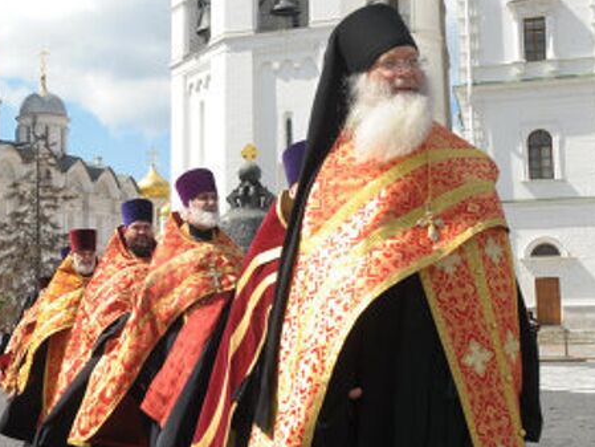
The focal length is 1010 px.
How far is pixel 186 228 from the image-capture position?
255 inches

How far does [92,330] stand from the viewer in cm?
725

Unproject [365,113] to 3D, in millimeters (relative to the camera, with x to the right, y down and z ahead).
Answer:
(234, -381, 3512)

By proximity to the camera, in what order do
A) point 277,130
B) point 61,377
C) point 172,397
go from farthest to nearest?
point 277,130 → point 61,377 → point 172,397

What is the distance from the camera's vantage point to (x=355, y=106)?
11.7 ft

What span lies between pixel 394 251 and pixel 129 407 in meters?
3.72

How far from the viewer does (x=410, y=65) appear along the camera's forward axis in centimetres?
354

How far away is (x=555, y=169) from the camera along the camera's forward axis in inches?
1356

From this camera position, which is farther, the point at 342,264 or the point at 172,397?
the point at 172,397

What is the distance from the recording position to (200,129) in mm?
42935

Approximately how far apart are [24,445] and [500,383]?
22.5 feet

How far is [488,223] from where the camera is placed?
3424 millimetres

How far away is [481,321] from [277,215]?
1.18 m

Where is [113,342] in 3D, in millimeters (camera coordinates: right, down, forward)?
(-1275, 826, 6914)

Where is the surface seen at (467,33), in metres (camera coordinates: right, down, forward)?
(5.87, -6.57, 35.27)

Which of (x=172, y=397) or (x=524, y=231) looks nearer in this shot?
(x=172, y=397)

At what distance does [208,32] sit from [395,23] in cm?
4062

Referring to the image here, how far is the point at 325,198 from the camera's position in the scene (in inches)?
138

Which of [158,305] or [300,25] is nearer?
[158,305]

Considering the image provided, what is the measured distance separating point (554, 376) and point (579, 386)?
3.10 m

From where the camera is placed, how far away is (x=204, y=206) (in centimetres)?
641

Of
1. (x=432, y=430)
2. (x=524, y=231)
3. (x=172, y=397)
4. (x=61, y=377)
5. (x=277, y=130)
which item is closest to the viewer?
(x=432, y=430)
